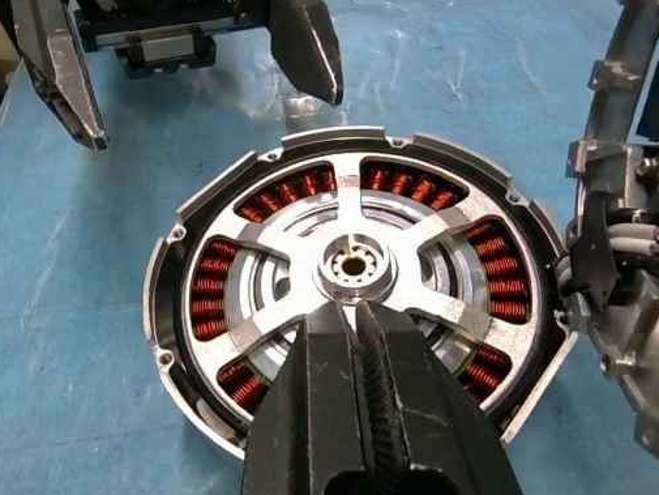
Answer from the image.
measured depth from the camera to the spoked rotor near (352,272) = 119 mm
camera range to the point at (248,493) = 58 mm
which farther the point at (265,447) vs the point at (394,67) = the point at (394,67)
